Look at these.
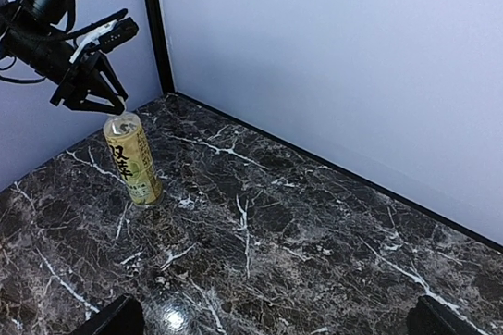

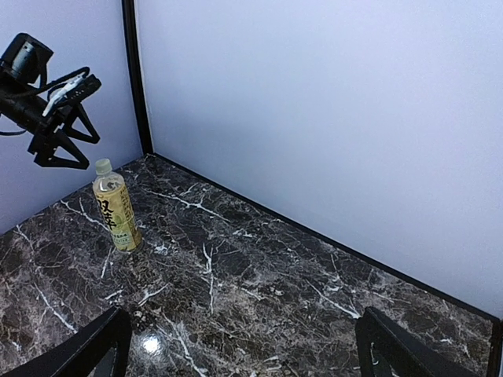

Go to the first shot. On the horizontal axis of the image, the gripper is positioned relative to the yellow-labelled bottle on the right.
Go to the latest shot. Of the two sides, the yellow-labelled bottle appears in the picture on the left.
